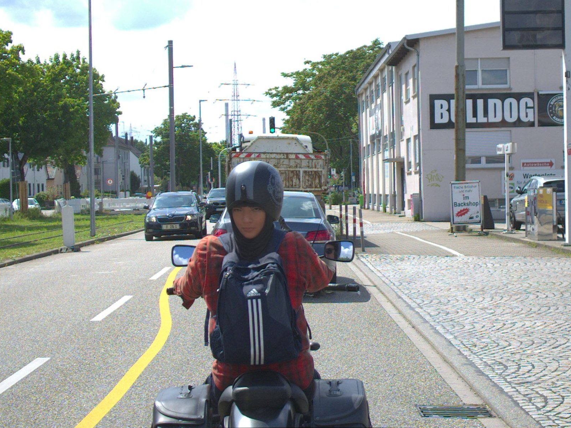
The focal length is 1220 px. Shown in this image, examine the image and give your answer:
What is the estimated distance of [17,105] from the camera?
61554mm

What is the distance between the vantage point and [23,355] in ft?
37.6

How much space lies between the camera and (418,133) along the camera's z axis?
55047 millimetres

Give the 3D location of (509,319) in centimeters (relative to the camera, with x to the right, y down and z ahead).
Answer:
(254, 119, 1380)

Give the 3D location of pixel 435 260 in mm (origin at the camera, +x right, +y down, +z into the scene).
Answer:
(2989, 919, 24268)

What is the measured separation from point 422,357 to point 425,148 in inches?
1645

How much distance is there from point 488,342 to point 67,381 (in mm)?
4184

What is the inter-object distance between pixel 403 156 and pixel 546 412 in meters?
55.4

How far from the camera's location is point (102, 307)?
15.7 meters

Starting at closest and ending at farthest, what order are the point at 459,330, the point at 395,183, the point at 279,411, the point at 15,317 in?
the point at 279,411 → the point at 459,330 → the point at 15,317 → the point at 395,183

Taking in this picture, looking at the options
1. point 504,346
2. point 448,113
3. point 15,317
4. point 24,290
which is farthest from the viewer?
point 448,113

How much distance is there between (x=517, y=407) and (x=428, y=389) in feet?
3.39

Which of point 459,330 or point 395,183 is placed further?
point 395,183

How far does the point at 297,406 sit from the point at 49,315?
10861mm

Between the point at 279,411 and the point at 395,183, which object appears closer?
the point at 279,411

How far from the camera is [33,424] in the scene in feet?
26.4

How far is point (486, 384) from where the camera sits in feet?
31.1

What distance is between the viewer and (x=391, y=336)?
1281 cm

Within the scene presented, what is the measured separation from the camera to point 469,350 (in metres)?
11.4

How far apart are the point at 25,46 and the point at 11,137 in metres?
15.1

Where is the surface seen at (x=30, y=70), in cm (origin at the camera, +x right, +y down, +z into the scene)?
(-1230, -689, 5926)

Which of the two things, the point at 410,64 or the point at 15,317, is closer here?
the point at 15,317

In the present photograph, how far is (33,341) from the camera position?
41.0 ft
